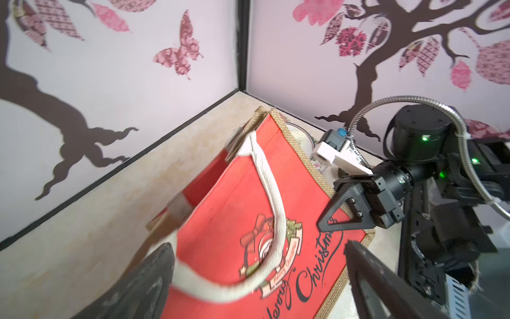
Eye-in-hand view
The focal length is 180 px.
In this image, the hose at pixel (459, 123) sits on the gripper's right.
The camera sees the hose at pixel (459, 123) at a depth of 0.228 m.
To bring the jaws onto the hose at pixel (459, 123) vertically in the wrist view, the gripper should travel 0.016 m up.
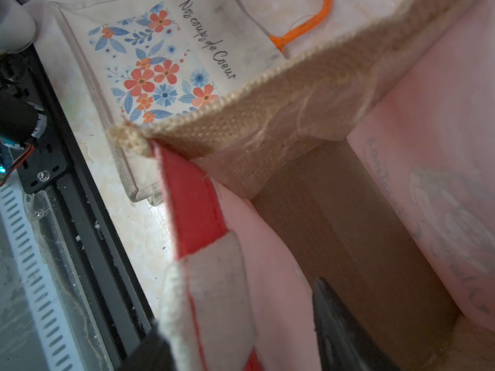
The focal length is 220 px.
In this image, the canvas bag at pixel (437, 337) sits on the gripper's right.
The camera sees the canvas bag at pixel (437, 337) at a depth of 0.244 m.
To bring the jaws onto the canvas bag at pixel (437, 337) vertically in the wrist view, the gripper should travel 0.179 m down.
